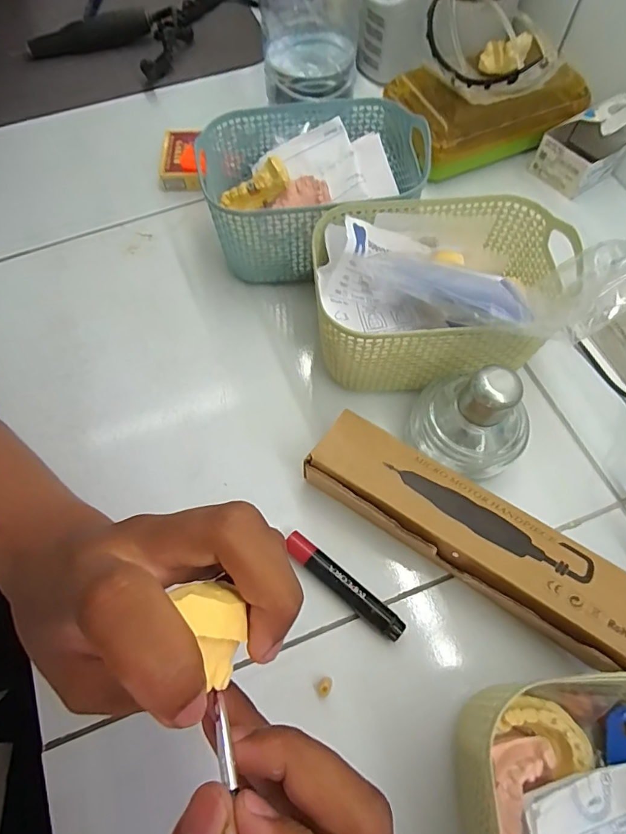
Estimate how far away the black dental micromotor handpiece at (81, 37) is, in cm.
55.3
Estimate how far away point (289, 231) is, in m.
0.35
